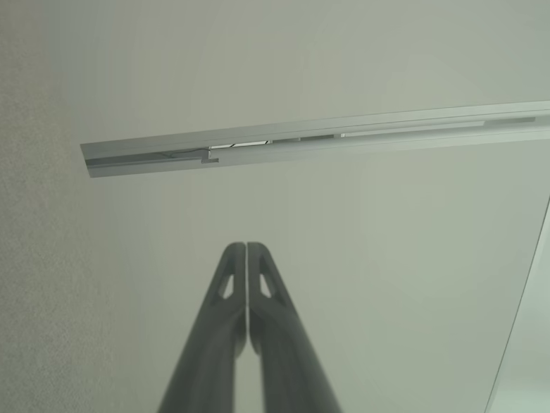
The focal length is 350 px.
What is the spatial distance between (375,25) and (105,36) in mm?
476

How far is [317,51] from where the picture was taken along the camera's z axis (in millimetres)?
645

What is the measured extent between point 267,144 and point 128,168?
28.3 cm

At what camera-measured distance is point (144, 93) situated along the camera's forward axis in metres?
0.619

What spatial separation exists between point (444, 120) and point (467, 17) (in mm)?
190

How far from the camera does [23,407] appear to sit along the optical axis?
18.8 centimetres

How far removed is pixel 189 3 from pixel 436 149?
571 mm

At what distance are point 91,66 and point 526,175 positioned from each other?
960 mm

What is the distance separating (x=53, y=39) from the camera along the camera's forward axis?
0.554 meters

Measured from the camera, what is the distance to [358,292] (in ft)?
2.914

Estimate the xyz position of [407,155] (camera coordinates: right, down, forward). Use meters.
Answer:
(0.284, -0.109, 0.764)

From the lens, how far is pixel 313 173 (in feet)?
2.424

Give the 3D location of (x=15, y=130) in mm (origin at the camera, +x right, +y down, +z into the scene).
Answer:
(-170, -50, 214)

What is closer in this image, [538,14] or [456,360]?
[538,14]

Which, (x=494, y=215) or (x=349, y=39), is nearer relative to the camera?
(x=349, y=39)

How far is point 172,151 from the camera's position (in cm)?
67.5

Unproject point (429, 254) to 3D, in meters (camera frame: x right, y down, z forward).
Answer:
(0.386, 0.120, 0.878)

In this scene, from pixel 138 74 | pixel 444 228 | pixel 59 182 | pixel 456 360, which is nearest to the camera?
pixel 59 182

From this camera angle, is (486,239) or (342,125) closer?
(342,125)

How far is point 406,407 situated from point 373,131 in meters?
0.940

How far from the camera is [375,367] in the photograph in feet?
3.325

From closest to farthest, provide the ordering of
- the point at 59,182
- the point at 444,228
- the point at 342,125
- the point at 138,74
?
the point at 59,182 → the point at 138,74 → the point at 342,125 → the point at 444,228

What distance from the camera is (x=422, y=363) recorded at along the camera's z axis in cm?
104.2
